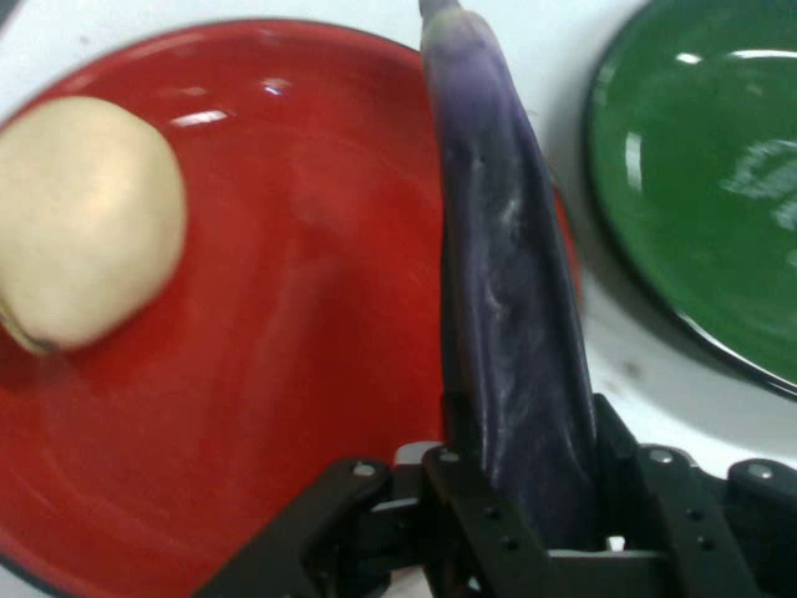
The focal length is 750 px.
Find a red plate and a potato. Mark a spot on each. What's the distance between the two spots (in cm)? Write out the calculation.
Red plate: pixel (288, 373), depth ~ 29.2 cm
Potato: pixel (81, 218), depth ~ 24.9 cm
Gap across the image ~ 8.2 cm
Depth gap = 29.2 - 24.9 = 4.3 cm
Distance = sqrt(gap across the image**2 + depth gap**2) = sqrt(8.2**2 + 4.3**2) = 9.3 cm
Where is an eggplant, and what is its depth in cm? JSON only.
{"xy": [511, 312], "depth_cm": 16.7}
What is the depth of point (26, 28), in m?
0.351
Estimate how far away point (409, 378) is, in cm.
29.3
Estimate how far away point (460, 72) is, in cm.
19.0
